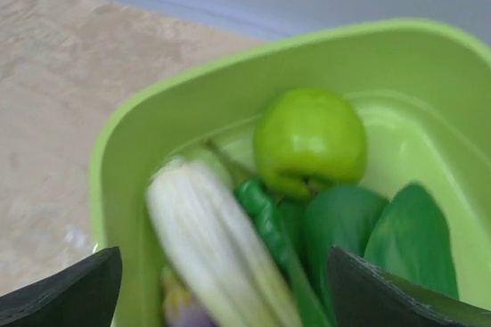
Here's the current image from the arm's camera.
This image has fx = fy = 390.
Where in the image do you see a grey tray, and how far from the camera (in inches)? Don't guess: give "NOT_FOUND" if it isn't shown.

NOT_FOUND

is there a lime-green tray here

Yes.

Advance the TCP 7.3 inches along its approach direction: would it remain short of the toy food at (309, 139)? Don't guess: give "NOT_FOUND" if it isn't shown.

No.

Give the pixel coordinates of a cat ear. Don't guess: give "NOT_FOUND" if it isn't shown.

NOT_FOUND

